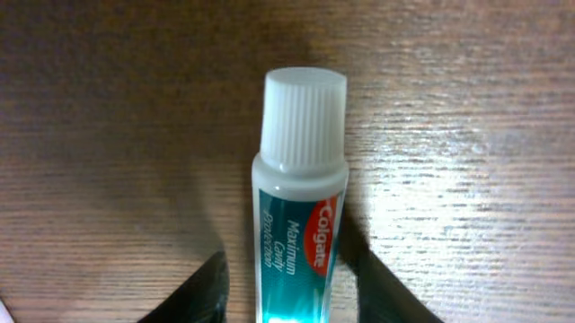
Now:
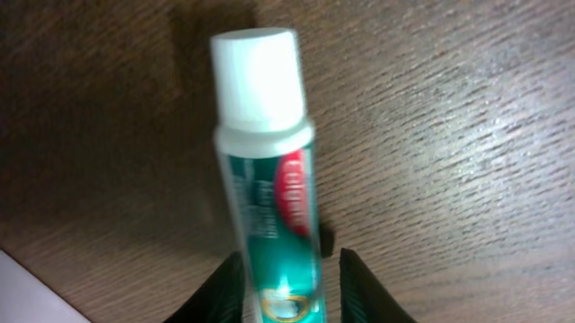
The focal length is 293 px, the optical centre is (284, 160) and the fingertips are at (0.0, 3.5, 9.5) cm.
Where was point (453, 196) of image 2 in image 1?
[405, 247]
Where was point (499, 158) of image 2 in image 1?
[460, 230]
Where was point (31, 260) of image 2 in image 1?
out of view
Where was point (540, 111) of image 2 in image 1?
[511, 204]
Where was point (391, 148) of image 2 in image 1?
[377, 178]
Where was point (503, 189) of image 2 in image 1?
[448, 258]
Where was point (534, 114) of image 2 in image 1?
[506, 204]
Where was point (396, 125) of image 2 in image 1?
[394, 159]
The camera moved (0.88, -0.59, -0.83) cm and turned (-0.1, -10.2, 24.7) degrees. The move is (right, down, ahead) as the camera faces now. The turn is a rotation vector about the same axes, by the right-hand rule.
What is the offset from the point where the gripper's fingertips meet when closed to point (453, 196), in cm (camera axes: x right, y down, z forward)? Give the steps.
In image 1: (405, 247)
Lens distortion: small
With the camera's turn undone = (405, 247) rotated by (0.1, 10.2, -24.7) degrees = (499, 179)
Shift in x = 499 - 453 = 46 px
Pixels from centre = 499 - 284 = 215 px
Depth = (focal length * move right - pixels from centre * move ahead) / shift = (293 * 0.88 - 215 * (-0.83)) / 46 = (257.84 - (-178.45)) / 46 = 436.29 / 46 = 9.5 cm
Right of the camera = (x - centre x) * depth / focal length = (453 - 284) * 9.5 / 293 = 5.5 cm
Down from the camera = (y - centre y) * depth / focal length = (196 - 160) * 9.5 / 293 = 1.2 cm
From the fingertips = (right, down, depth) - fingertips = (5.5, 1.2, 9.5) - (0.0, 3.5, 9.5) = (5.5, -2.3, 0.0) cm
Is that point where the fingertips would close? no
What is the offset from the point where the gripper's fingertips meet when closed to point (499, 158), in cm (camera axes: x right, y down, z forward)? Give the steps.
In image 1: (460, 230)
Lens distortion: small
With the camera's turn undone = (460, 230) rotated by (0.1, 10.2, -24.7) degrees = (555, 136)
Shift in x = 555 - 499 = 56 px
Pixels from centre = 555 - 284 = 271 px
Depth = (focal length * move right - pixels from centre * move ahead) / shift = (293 * 0.88 - 271 * (-0.83)) / 56 = (257.84 - (-224.93)) / 56 = 482.77 / 56 = 8.6 cm
Right of the camera = (x - centre x) * depth / focal length = (499 - 284) * 8.6 / 293 = 6.3 cm
Down from the camera = (y - centre y) * depth / focal length = (158 - 160) * 8.6 / 293 = -0.1 cm
From the fingertips = (right, down, depth) - fingertips = (6.3, -0.1, 8.6) - (0.0, 3.5, 9.5) = (6.3, -3.6, -0.9) cm
Is that point where the fingertips would close? no
